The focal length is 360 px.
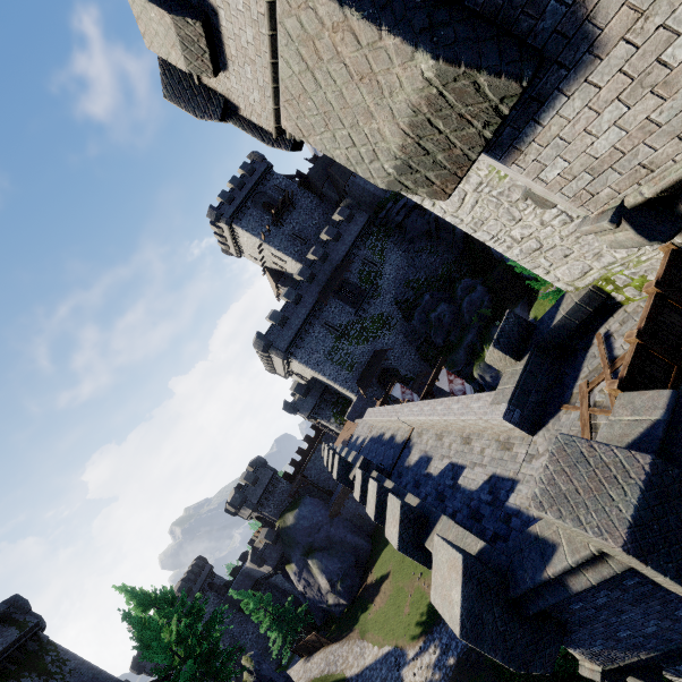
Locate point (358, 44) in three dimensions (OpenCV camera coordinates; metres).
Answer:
(0.12, -2.01, 2.51)

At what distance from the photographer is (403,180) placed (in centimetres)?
348

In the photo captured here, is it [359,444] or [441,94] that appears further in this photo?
[359,444]

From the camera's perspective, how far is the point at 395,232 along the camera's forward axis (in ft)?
146

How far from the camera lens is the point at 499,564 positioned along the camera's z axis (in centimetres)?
700

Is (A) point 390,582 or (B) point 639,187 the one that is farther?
(A) point 390,582

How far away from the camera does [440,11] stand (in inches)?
95.1

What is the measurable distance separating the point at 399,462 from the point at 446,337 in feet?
76.1

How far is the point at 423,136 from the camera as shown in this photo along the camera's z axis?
295cm

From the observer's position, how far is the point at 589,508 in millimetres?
5087

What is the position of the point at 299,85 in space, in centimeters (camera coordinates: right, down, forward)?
(-35, -212, 306)

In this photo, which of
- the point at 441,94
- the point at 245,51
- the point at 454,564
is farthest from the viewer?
the point at 245,51

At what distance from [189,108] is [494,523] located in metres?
14.0

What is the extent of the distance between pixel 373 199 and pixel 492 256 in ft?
51.8

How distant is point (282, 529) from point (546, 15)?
5069 cm

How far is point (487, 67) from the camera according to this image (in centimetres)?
238

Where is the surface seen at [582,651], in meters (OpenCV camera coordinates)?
(4.54, 5.85, 6.73)

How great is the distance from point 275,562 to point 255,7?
167ft

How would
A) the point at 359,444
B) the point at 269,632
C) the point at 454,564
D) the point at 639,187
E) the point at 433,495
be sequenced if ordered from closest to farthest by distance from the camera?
the point at 639,187 < the point at 454,564 < the point at 433,495 < the point at 359,444 < the point at 269,632

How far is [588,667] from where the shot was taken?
696cm

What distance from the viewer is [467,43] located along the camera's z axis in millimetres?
2390

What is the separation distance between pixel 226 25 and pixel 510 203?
24.3 ft

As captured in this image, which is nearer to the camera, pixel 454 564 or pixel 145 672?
pixel 454 564
